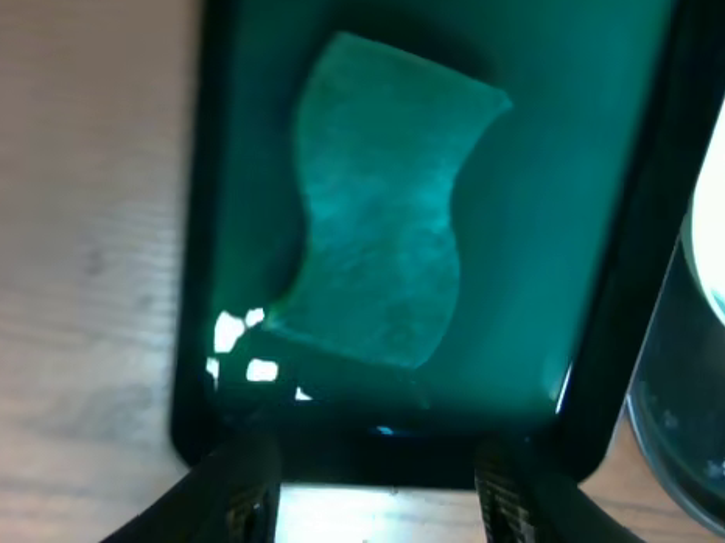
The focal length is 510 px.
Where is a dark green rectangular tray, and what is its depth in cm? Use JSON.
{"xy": [604, 53], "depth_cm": 21.0}
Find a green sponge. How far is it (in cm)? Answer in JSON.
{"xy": [394, 117], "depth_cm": 17.8}
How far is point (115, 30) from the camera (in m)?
0.18
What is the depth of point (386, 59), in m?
0.17
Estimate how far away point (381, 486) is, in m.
0.21
